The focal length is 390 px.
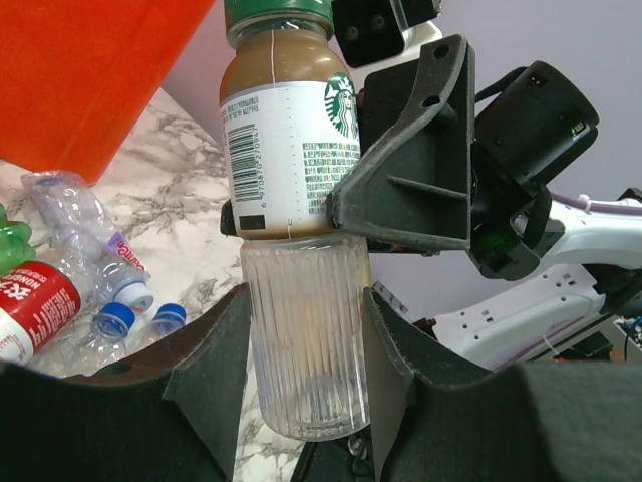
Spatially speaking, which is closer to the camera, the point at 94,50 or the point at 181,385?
the point at 181,385

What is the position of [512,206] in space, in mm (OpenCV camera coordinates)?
(135, -29, 282)

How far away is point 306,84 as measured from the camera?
0.130 metres

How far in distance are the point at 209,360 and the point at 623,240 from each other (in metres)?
0.423

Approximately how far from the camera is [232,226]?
161mm

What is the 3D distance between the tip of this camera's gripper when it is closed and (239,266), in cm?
43.6

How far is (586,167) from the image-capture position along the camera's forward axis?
2.153 ft

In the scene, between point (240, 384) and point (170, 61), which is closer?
point (240, 384)

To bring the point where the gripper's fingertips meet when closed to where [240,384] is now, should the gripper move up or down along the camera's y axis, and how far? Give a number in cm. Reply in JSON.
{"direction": "down", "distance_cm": 2.5}

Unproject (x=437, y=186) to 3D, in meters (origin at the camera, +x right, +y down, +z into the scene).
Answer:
(0.052, -0.027, 0.180)

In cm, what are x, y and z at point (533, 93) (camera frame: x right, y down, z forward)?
(12.5, -9.1, 23.4)

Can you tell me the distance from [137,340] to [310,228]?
1.053 feet

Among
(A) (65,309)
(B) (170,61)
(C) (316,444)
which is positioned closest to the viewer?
(A) (65,309)

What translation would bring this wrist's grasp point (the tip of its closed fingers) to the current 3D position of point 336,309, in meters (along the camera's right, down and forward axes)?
(0.011, 0.004, -0.008)

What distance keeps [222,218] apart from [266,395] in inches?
2.94

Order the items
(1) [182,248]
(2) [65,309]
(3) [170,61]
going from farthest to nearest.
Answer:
(1) [182,248] → (3) [170,61] → (2) [65,309]

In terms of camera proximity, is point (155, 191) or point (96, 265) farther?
point (155, 191)

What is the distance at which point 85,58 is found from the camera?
361 mm

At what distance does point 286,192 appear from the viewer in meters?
0.134

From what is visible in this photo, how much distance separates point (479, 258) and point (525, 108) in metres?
0.109

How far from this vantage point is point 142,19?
0.346 meters

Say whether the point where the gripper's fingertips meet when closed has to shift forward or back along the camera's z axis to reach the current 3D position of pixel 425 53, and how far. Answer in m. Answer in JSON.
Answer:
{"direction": "forward", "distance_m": 0.035}

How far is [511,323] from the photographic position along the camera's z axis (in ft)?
1.519

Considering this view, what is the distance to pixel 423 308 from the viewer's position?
833mm

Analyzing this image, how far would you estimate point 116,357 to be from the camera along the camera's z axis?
0.324m

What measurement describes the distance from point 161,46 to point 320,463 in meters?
0.462

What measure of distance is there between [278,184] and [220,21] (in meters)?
0.737
